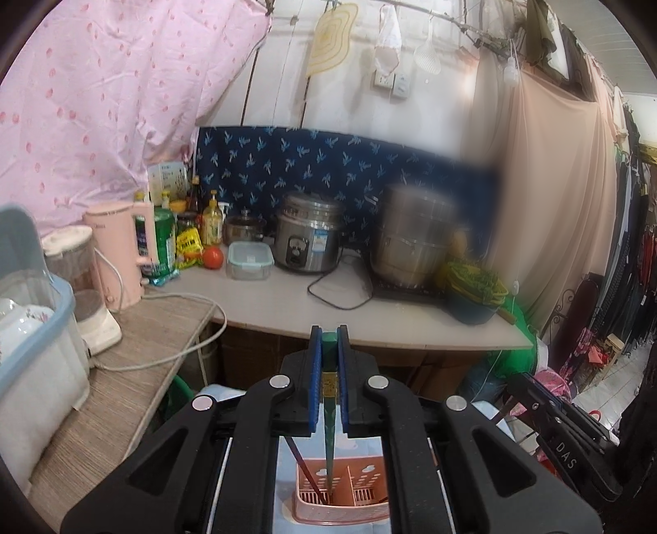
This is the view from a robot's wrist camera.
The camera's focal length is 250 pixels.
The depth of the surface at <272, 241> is 41.2 inches.
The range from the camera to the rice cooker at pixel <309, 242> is 32.6 inches.
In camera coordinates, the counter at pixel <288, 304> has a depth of 27.6 inches.
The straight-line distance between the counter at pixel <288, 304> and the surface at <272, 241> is 16.7 inches.
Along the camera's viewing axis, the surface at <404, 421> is 2.2 inches out.
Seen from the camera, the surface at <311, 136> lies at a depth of 37.5 inches.
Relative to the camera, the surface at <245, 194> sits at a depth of 42.4 inches.
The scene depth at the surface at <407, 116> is 40.1 inches.
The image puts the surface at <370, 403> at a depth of 2.8 inches.
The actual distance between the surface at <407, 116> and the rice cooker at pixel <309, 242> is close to 31.6 inches.
